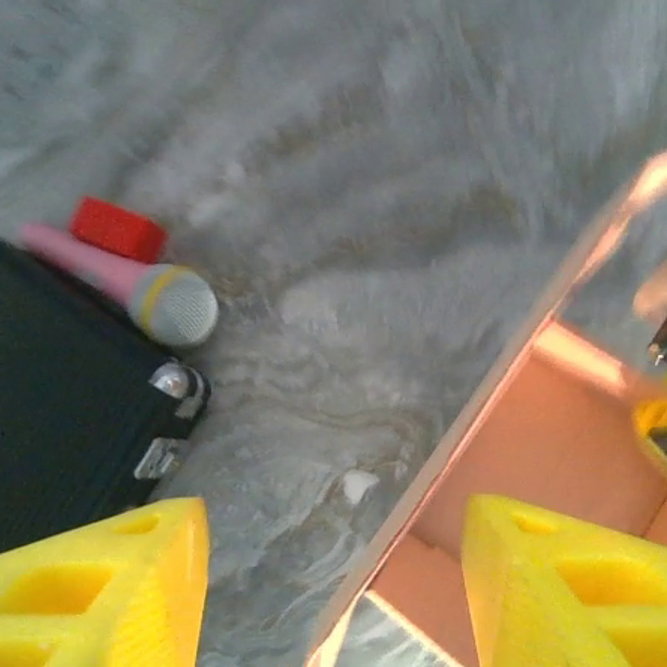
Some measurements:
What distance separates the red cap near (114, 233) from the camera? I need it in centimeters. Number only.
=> 40.5
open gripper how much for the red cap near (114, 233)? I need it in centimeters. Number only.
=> 3.1
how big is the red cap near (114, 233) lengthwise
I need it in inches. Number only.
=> 2.6
